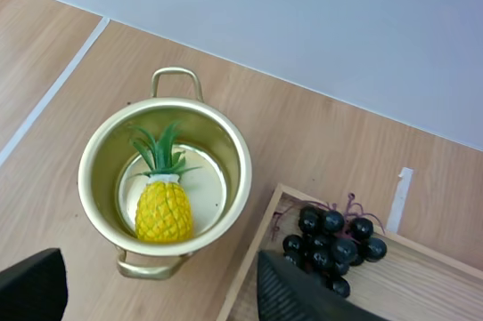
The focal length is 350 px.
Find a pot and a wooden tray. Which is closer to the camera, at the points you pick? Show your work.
Pot: pixel (216, 187), depth ≈ 39.3 cm
Wooden tray: pixel (418, 287), depth ≈ 33.7 cm
Compare the depths: 33.7 < 39.3
Closer: wooden tray
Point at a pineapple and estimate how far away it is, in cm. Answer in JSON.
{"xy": [163, 220], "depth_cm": 32.5}
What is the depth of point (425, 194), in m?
0.38
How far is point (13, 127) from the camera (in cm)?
44.6
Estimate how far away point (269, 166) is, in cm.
40.6
